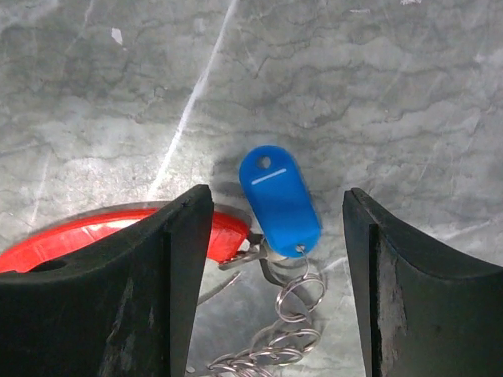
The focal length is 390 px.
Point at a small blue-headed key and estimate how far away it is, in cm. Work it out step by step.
Pixel: (272, 183)
Opposite edges: (257, 147), (302, 252)
Apparent size = √((302 − 257)² + (252 − 147)²) = 114 px
Real size ≈ 4.6 cm
Distance from the camera = focal length × real size ÷ apparent size = 390 × 4.6 ÷ 114 = 15.7 cm
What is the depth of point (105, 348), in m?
0.064
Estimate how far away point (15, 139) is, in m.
0.154
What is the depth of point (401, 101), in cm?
14.4
